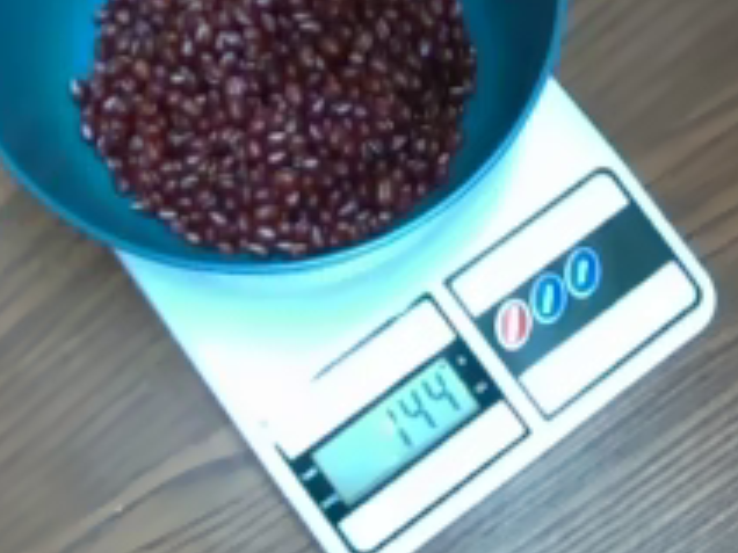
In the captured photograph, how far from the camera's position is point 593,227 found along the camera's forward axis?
1.211ft

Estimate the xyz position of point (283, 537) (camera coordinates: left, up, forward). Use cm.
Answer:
(2.7, -8.4, 36.7)

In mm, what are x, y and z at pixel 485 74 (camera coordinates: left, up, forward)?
(-37, 63, 353)

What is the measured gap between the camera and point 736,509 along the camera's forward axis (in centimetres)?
36.7

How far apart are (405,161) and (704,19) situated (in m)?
0.14

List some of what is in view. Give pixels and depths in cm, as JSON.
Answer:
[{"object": "scale", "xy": [482, 398], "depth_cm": 36.0}]

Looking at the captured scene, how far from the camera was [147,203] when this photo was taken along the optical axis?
341mm

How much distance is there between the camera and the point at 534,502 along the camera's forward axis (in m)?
0.37

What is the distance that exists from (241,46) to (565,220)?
0.386 ft

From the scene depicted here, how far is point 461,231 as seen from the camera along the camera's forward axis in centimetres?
36.7

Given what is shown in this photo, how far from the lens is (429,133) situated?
343mm

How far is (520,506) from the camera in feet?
1.21

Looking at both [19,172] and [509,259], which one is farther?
[509,259]

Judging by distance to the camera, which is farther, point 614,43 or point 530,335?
point 614,43

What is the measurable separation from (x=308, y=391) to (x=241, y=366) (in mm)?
22

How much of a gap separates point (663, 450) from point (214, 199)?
167 mm

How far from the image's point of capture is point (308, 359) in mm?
360
